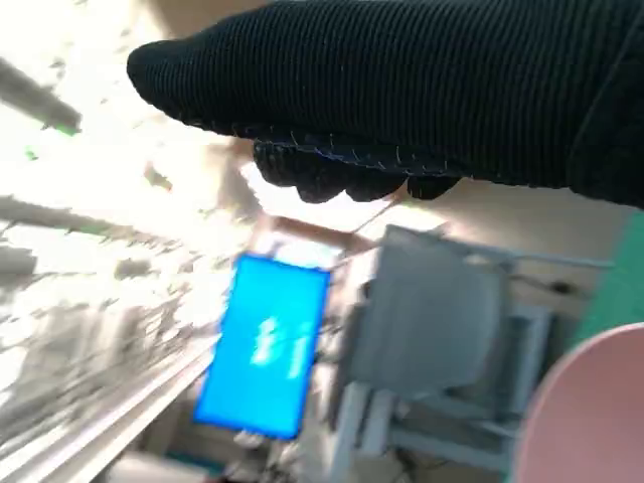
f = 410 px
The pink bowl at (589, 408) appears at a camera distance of 22.7 cm.
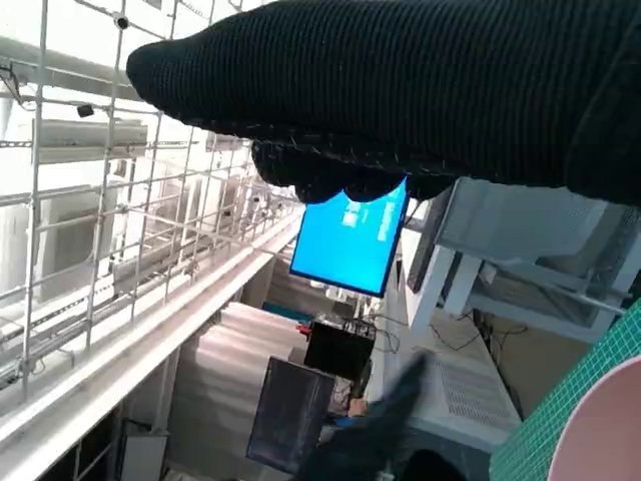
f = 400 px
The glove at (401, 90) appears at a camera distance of 6.0 cm.
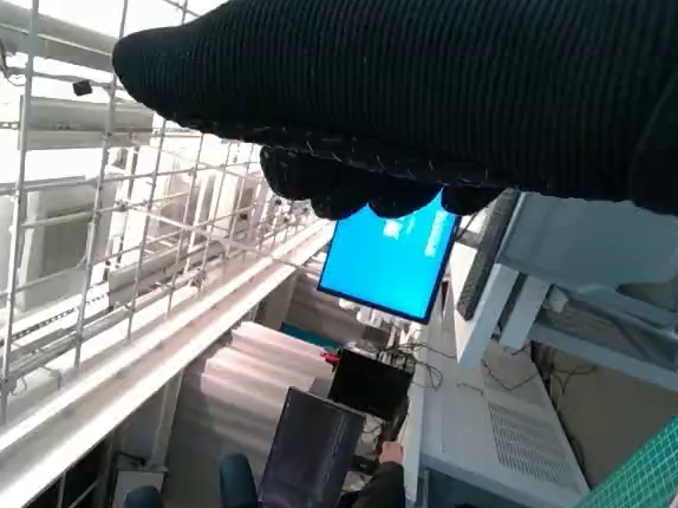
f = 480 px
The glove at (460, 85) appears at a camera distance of 5.7 cm.
